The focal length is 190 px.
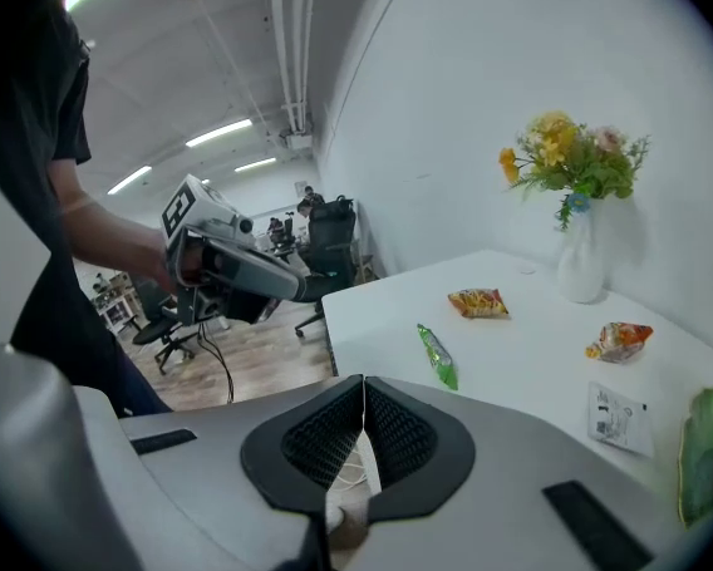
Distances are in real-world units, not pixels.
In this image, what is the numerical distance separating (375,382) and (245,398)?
1422 mm

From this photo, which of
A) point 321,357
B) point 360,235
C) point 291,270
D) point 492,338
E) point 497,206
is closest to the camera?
point 291,270

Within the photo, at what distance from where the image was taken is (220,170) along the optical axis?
148.19 inches

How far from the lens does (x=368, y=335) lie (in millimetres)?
321

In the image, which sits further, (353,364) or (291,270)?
(353,364)

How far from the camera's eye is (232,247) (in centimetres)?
17.0

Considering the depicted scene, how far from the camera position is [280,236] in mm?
4446

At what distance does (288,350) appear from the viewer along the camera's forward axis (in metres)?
1.474

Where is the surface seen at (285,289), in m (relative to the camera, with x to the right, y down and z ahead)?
(-0.063, 0.003, 0.164)

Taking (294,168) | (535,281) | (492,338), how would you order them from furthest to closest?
(294,168), (535,281), (492,338)

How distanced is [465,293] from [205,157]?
5419 mm

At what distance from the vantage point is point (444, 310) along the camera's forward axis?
0.339m

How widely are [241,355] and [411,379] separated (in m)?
1.743

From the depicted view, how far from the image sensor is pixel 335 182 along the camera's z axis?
308.9 centimetres

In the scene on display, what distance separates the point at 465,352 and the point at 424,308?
0.132 metres

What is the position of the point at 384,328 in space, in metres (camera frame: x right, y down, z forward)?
(0.050, 0.076, 0.332)

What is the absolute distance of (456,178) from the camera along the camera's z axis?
2.209 ft

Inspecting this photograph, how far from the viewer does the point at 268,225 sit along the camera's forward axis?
14.481ft

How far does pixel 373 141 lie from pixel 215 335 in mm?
2517

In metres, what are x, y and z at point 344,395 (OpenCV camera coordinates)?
(-0.007, 0.059, 0.093)

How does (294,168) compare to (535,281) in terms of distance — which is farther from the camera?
(294,168)

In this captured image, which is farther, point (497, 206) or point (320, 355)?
point (320, 355)

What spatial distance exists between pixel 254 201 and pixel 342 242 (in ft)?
13.077
